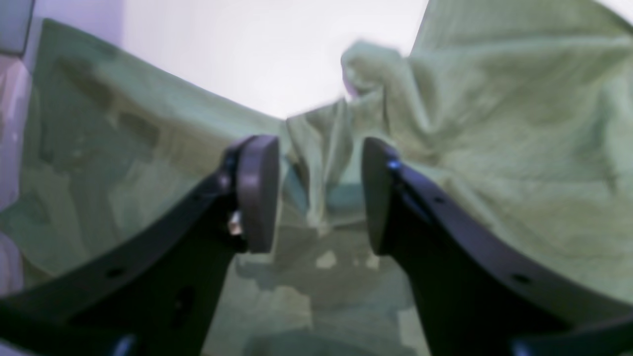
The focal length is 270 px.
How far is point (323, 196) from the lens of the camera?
200 mm

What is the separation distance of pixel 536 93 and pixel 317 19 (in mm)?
166

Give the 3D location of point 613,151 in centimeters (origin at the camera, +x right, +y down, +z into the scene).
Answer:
(18.8, -1.7, 16.9)

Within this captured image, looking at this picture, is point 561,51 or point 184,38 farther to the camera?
point 184,38

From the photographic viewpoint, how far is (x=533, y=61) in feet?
0.586

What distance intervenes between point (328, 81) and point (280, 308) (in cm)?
18.5

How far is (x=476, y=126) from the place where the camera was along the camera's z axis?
7.49 inches

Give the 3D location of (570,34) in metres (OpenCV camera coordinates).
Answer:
(0.169, -0.096, 0.177)

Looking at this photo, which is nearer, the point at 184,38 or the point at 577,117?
the point at 577,117

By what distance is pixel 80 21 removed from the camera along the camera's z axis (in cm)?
28.0

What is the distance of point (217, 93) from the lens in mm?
238

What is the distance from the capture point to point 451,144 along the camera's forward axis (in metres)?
0.193

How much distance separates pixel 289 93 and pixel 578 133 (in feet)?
0.673

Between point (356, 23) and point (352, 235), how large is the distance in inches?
6.26

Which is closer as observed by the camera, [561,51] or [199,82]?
[561,51]

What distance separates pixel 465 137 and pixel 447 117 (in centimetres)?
2.0

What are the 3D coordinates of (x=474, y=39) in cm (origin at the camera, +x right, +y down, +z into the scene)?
(11.4, -10.0, 19.4)

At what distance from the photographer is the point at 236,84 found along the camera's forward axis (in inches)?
9.18

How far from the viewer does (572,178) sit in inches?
7.04

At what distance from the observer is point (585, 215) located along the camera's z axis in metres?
0.176
